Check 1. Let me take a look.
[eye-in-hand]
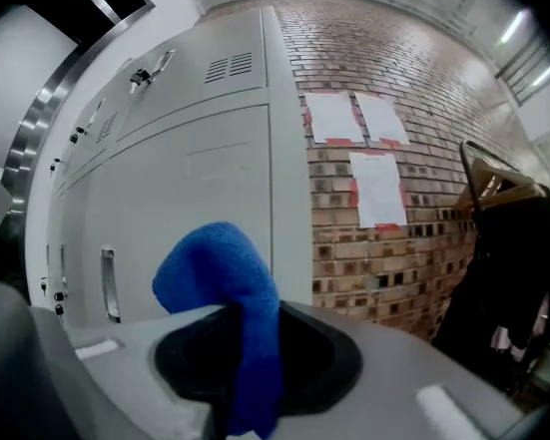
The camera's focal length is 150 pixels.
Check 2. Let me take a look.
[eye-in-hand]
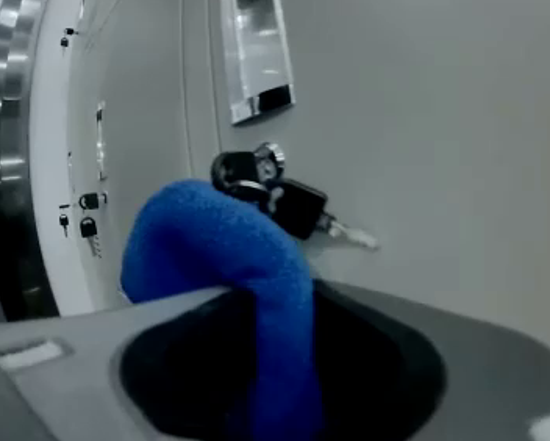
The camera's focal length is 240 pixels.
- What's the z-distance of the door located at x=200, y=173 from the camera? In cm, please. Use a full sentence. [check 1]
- The camera sees the door located at x=200, y=173 at a depth of 13.0 centimeters.
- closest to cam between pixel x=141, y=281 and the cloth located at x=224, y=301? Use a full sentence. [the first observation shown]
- Of pixel x=141, y=281 and the cloth located at x=224, y=301, the one in front from the camera's view is the cloth located at x=224, y=301.
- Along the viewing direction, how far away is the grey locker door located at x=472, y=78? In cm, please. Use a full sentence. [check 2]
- The grey locker door located at x=472, y=78 lies at roughly 5.9 centimeters from the camera.
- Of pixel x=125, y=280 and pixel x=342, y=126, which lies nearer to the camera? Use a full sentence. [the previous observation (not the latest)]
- Comparing how far pixel x=125, y=280 and pixel x=342, y=126 are from the camera, the nearer is pixel x=125, y=280.
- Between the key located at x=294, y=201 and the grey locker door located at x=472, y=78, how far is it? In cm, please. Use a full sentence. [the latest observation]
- The distance separating the grey locker door located at x=472, y=78 and the key located at x=294, y=201 is roughly 8.7 centimeters.
